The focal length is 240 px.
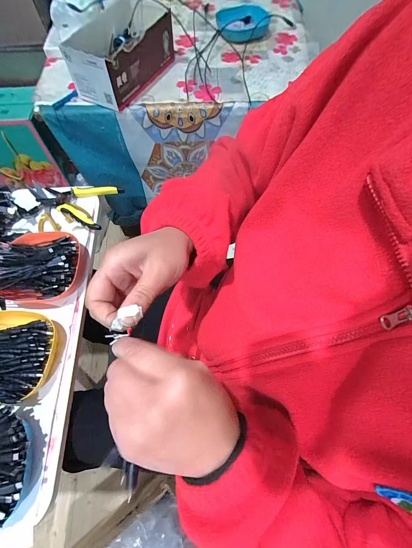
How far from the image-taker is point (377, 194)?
18.2cm

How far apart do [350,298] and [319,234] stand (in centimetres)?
6.6

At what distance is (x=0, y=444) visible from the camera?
263mm

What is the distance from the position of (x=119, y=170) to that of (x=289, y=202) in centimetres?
69.2

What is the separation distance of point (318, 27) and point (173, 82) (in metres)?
0.865

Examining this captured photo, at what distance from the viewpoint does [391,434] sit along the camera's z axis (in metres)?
0.139

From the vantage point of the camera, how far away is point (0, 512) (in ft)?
0.752

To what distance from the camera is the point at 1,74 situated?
799mm

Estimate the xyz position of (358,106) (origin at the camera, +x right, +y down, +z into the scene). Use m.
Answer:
(0.116, -0.122, 0.213)

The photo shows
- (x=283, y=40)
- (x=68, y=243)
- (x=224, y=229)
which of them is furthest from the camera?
(x=283, y=40)

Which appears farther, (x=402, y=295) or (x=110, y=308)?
(x=110, y=308)

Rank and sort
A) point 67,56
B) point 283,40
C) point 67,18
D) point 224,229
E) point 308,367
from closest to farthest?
1. point 308,367
2. point 224,229
3. point 67,56
4. point 67,18
5. point 283,40

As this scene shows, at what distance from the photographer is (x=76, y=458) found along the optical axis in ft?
1.099

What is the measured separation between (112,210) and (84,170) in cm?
15.8

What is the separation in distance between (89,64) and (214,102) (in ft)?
0.910

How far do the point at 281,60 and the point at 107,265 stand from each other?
806mm

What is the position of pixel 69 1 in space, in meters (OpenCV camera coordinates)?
(-0.335, -0.640, 0.697)

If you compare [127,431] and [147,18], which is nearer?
[127,431]

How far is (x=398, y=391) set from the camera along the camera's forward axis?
0.149 m

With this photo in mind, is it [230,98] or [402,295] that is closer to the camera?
[402,295]

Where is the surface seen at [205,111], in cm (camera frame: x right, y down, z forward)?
(-0.6, -38.1, 66.6)

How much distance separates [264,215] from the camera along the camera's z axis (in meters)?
0.278

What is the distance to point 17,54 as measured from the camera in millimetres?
748
